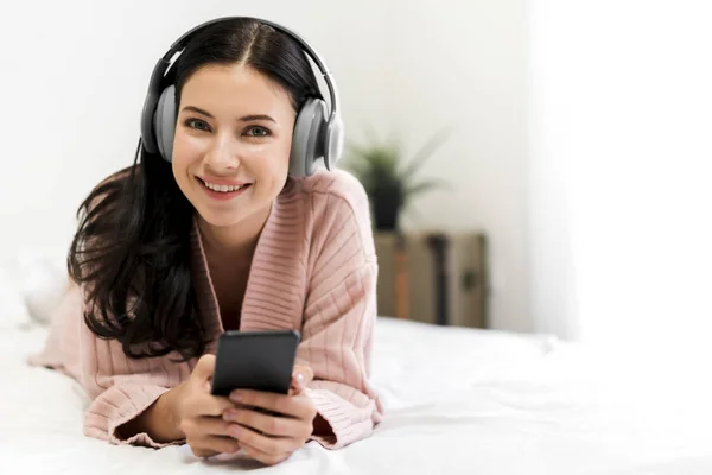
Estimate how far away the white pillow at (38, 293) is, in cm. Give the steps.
Opposite edges: (33, 249), (33, 324)
Physical span: about 15.5 cm
Span in the image = 324 - 249 = 75 px
Focal length: about 800 px
Depth = focal length * physical span / span in the image = 800 * 15.5 / 75 = 165.3 cm
